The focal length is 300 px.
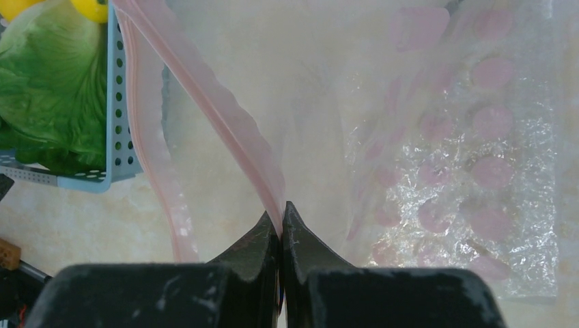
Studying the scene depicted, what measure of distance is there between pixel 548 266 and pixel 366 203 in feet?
0.514

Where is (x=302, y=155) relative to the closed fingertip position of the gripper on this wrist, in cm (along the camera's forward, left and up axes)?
(14.5, -1.6, 3.1)

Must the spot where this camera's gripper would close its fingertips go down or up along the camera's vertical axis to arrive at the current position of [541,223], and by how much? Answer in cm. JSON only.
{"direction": "down", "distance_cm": 2.7}

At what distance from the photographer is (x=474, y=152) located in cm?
25.2

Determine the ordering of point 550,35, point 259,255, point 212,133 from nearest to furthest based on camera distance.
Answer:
point 259,255
point 550,35
point 212,133

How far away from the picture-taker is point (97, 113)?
258 mm

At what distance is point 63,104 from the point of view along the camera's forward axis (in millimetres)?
240

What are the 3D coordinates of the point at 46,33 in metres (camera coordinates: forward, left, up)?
(0.249, 0.207, 0.113)

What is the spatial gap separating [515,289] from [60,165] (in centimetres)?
43.7

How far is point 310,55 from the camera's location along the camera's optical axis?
0.924 ft

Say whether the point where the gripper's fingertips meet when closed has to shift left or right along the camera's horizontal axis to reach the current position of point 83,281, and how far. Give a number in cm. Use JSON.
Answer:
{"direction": "left", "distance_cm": 1.8}

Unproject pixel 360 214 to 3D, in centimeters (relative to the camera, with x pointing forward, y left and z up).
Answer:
(28.4, -6.8, -4.6)

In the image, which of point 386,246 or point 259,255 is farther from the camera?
point 386,246

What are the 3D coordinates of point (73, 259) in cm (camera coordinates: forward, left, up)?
(40.1, 29.7, -12.8)

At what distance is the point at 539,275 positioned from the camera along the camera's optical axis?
0.248 meters

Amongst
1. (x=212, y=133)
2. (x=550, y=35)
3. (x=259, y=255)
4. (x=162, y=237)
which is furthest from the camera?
(x=162, y=237)

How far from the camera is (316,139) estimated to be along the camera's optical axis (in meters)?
0.289

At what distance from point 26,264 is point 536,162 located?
2.084 ft

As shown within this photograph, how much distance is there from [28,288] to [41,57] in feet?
1.193

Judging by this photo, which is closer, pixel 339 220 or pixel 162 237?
pixel 339 220

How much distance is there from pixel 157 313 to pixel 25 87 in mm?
282

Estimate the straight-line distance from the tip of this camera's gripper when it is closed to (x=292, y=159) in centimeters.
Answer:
15.1

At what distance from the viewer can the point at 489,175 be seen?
25.0 cm

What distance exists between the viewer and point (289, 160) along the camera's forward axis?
0.979 ft

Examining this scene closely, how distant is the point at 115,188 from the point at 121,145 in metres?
0.121

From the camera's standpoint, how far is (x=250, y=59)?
299mm

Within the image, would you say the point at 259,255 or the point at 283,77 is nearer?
the point at 259,255
